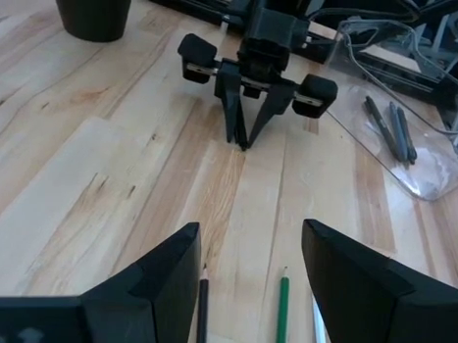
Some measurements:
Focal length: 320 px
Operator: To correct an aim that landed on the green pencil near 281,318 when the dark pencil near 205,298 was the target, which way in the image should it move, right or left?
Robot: left
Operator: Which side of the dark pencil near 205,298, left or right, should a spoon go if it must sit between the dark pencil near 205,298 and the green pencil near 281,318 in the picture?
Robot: right
